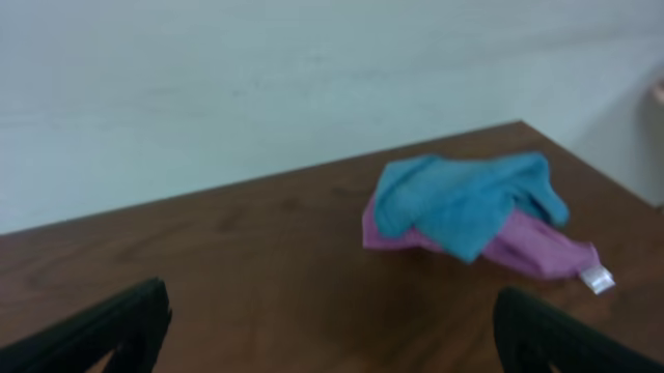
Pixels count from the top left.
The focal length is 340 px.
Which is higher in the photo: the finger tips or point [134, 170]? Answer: point [134, 170]
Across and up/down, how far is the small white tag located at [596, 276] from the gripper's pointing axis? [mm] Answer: right by 278; down by 161
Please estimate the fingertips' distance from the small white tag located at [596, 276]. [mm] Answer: 383
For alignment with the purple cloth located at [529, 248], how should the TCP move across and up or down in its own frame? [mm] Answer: right by 211; down by 136
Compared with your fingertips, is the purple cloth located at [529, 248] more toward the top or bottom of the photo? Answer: top
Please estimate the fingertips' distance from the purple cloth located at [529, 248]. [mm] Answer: 336
